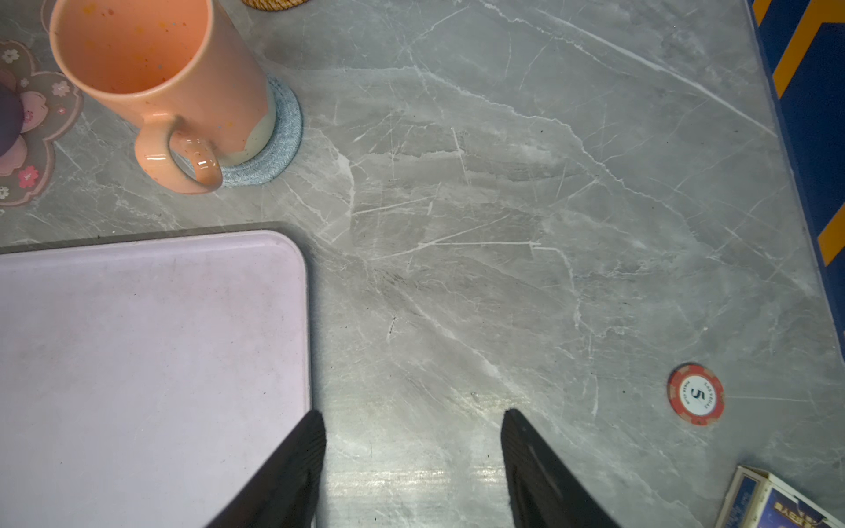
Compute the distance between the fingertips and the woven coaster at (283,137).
Roughly 24 centimeters

